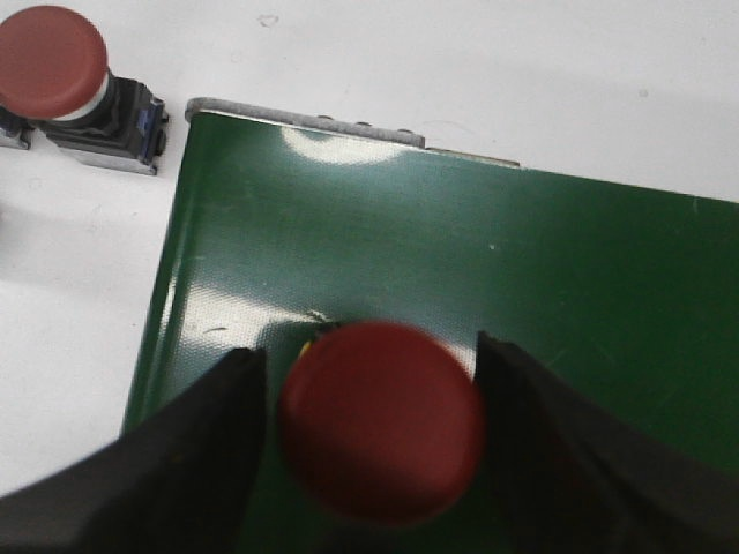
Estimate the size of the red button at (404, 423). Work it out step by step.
Real size ≈ 3.8 cm
Edges: (280, 423), (483, 423)
Apparent size = 483 - 280 = 203 px
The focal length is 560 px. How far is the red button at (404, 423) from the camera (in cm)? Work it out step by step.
Depth = focal length * real size / apparent size = 560 * 3.8 / 203 = 10.5 cm
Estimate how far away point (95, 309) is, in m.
0.243
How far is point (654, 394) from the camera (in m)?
0.180
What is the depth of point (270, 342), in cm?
17.7
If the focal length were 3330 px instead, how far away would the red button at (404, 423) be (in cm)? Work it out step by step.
Depth = focal length * real size / apparent size = 3330 * 3.8 / 203 = 62.3 cm
